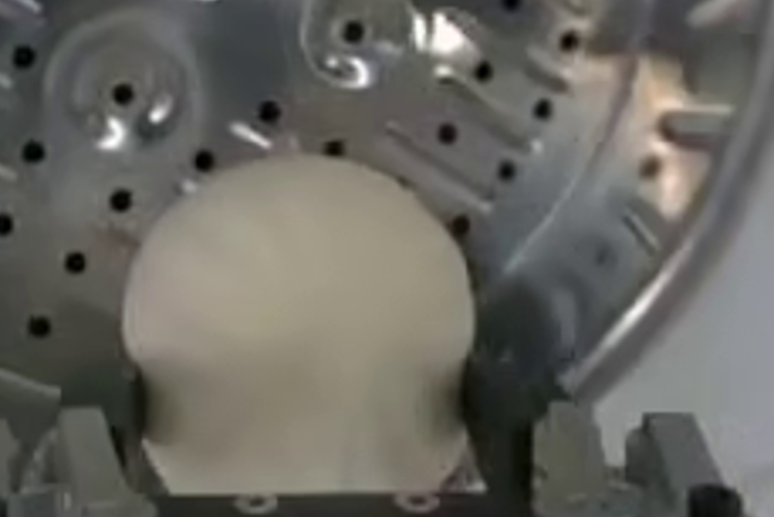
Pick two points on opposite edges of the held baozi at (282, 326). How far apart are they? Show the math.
True span ≈ 7.4 cm
Endpoints: (123, 326), (471, 326)
Apparent span = 471 - 123 = 348 px
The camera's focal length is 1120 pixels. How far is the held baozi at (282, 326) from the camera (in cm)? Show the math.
Distance = focal length × true span / apparent span = 1120 × 7.4 / 348 = 23.8 cm
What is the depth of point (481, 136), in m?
0.353
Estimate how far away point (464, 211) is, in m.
0.354
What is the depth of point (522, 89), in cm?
35.5
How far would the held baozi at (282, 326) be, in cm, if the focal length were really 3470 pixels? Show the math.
Distance = focal length × true span / apparent span = 3470 × 7.4 / 348 = 73.8 cm
